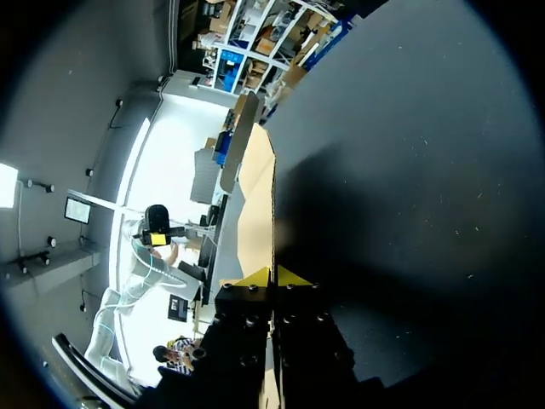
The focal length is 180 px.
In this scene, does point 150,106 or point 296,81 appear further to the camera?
point 150,106

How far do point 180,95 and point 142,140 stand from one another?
116.6cm

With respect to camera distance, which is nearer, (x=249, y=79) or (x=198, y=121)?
(x=249, y=79)

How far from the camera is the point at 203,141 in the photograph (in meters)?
3.15

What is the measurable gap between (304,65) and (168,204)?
10.158 ft

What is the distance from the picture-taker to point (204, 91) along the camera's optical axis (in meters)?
2.91

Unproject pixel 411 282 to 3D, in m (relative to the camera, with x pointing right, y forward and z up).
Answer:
(0.078, 0.073, -0.044)

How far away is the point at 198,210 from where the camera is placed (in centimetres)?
303.9

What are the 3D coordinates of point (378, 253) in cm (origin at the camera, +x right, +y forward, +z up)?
(6.9, 10.3, -3.2)

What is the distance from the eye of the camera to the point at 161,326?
2.47 meters

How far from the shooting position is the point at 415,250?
0.08 meters

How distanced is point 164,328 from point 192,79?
5176 mm

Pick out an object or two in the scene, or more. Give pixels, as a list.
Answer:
- box (256, 188)

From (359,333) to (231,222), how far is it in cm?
60.5

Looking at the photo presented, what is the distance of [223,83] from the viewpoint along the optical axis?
2817 mm

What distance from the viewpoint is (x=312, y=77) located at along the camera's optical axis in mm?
275

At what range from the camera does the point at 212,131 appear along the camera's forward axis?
3.20 metres

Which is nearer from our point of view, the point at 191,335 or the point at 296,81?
the point at 296,81
